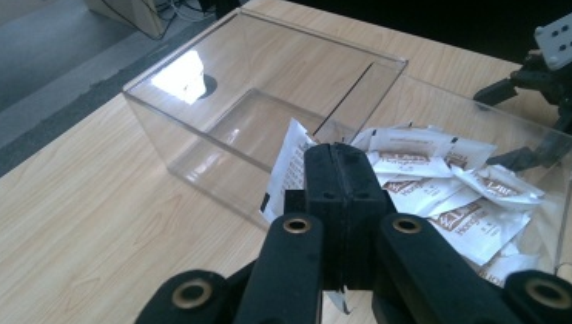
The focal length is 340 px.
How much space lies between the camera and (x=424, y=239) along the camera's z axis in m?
0.07

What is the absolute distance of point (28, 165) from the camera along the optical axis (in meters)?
0.38

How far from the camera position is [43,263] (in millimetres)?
310

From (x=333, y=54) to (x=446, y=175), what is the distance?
150 mm

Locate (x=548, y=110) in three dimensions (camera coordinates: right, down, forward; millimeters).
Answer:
(307, -60, 377)

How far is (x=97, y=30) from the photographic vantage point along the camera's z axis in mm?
1696

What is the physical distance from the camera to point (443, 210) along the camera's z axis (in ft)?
0.80

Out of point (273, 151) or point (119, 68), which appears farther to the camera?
point (119, 68)

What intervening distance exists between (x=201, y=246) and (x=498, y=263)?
0.780 feet

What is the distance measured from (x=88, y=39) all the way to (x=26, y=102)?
0.45 m

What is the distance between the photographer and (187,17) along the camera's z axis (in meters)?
1.71

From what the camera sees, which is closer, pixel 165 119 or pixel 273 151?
pixel 165 119

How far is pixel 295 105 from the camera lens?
412 mm

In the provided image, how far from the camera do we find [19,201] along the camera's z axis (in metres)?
0.35

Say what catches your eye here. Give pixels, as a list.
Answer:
- sachet (287, 170)

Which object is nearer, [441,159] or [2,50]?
[441,159]

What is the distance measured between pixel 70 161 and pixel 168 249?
174mm

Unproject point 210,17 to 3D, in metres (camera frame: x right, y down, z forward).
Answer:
(-0.384, -0.736, 1.697)
